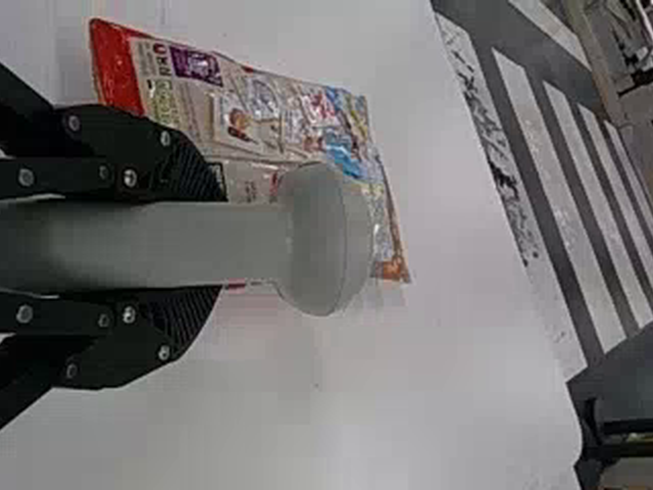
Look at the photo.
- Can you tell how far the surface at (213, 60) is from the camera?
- 11.1 inches
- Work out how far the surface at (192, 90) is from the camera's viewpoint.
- 10.5 inches
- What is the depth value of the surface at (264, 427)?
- 10.5 inches
